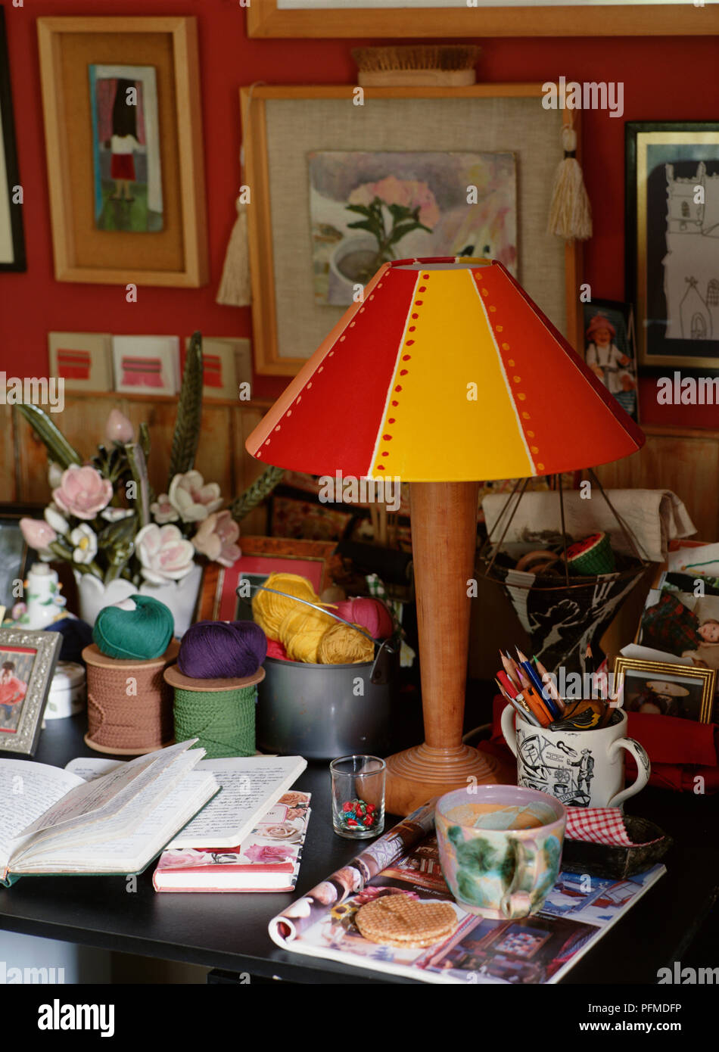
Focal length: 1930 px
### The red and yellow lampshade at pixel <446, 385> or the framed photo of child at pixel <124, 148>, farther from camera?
the framed photo of child

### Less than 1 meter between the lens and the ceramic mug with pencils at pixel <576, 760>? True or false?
false

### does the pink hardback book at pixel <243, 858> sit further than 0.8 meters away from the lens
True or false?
true

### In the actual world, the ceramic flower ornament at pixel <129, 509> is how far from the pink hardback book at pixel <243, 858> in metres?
around 0.58 meters

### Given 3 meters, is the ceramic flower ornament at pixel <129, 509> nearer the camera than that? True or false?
true

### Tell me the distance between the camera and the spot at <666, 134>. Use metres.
around 1.85 meters

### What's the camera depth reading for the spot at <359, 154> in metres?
around 1.98 meters

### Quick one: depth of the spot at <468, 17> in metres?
around 1.89 meters

